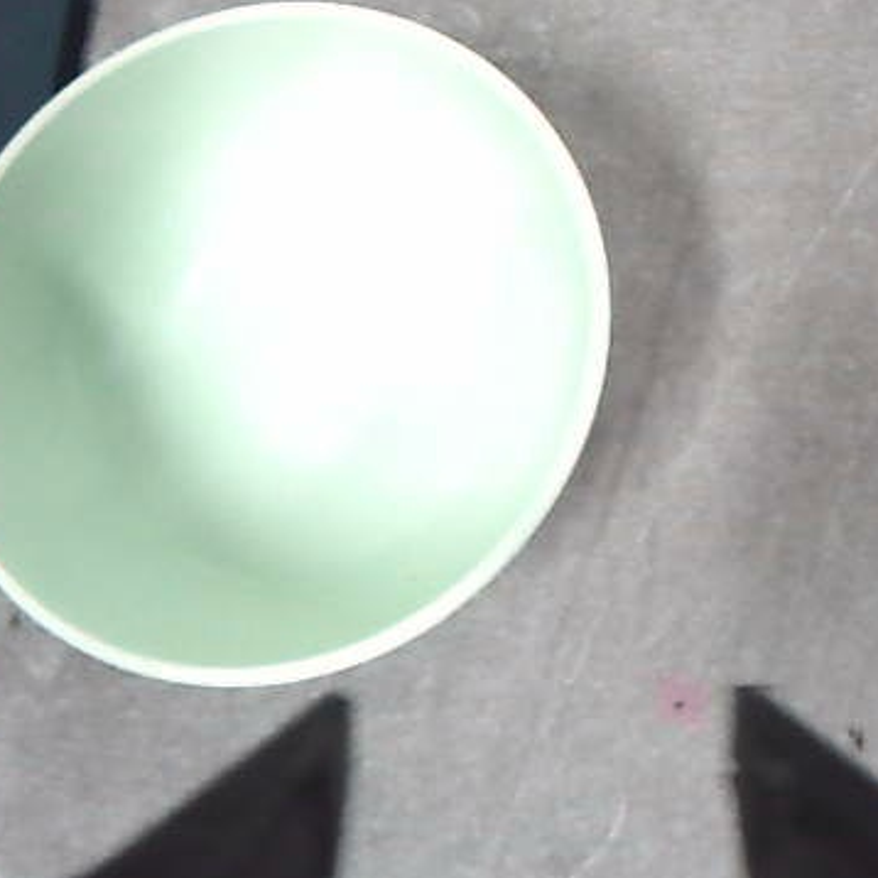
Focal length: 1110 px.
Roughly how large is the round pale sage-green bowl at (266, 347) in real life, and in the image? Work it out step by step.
Physical size: about 13.7 cm
Edges: (12, 598), (518, 92)
Size in pixels = sqrt((518 - 12)^2 + (598 - 92)^2) = 716 px
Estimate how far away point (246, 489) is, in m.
0.269
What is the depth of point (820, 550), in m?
0.243
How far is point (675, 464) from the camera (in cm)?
25.2
